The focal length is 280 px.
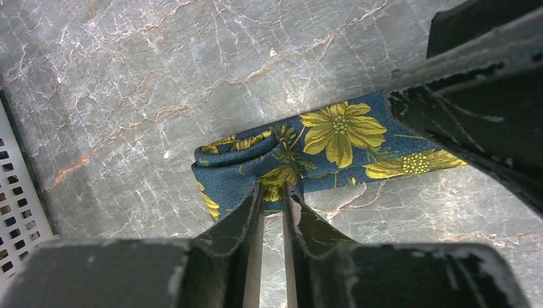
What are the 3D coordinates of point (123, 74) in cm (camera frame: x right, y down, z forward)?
(-10.8, -5.6, 19.4)

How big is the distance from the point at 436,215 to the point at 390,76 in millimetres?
83

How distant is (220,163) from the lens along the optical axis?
16.1 centimetres

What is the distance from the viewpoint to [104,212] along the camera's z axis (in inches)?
9.30

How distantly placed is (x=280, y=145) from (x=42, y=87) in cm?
20.7

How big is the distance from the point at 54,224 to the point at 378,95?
30.6cm

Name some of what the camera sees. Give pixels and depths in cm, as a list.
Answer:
- grey marbled worktop (128, 77): 19.3 cm

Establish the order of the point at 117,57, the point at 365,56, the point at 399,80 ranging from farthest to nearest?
the point at 117,57 > the point at 365,56 > the point at 399,80

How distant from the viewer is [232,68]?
16.9cm

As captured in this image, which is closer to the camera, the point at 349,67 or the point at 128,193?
the point at 349,67

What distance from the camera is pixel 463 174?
0.482 ft

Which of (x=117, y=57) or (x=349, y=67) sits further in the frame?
(x=117, y=57)

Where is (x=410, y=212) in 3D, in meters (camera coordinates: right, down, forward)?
(0.078, 0.033, 0.160)

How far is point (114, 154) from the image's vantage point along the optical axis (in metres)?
0.22

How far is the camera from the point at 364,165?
0.499 ft

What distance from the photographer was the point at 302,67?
0.515 ft

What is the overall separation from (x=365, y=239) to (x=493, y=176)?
0.13 meters

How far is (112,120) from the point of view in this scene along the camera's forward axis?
208 mm
